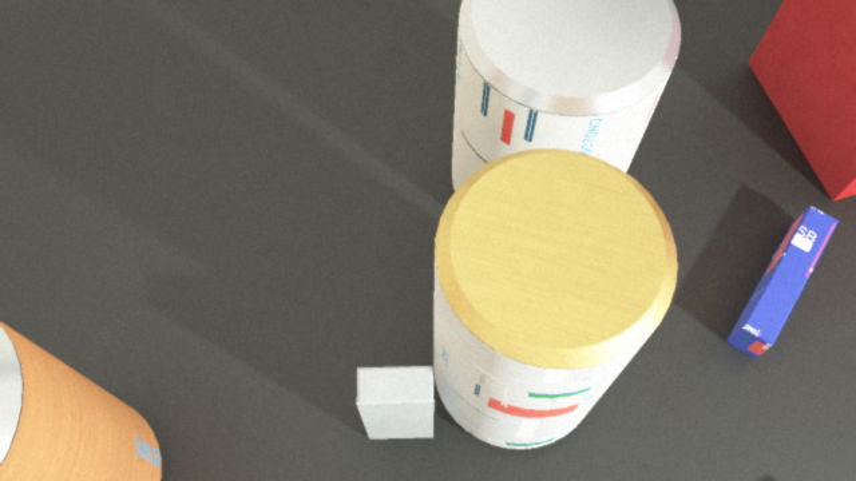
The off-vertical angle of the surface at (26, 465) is 0 degrees.
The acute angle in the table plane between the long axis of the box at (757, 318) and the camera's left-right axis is 55 degrees.
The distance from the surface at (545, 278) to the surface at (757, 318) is 0.144 metres.
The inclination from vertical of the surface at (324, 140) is 90 degrees.
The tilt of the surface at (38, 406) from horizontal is 90 degrees.
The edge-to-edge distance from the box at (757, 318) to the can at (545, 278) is 0.056 metres.
